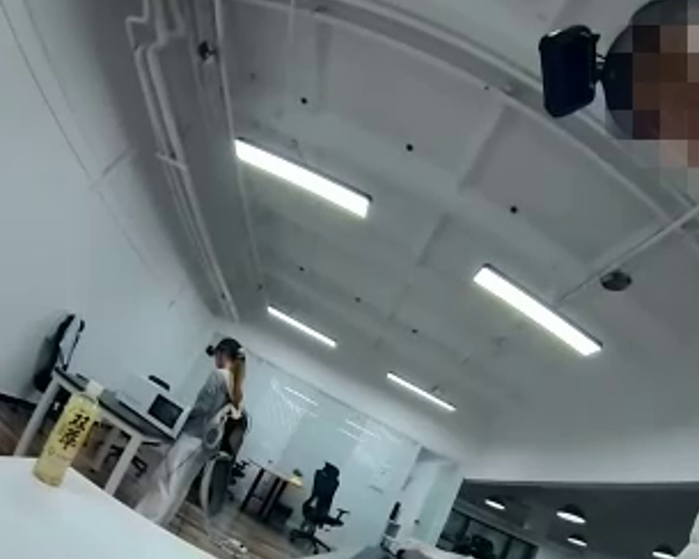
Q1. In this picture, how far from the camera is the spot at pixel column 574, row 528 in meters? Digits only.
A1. 3.83

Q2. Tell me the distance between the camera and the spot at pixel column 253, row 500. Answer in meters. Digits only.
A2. 4.24

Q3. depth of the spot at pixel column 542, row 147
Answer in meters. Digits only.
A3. 2.30

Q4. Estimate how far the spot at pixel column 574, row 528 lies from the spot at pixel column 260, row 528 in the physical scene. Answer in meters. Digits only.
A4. 4.94

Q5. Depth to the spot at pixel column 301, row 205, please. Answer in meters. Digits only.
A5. 4.31

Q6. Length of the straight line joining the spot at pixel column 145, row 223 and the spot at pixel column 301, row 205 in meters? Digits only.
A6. 1.76

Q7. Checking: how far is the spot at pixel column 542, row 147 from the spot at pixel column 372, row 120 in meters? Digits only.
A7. 1.36

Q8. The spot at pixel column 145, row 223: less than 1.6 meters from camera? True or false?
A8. false

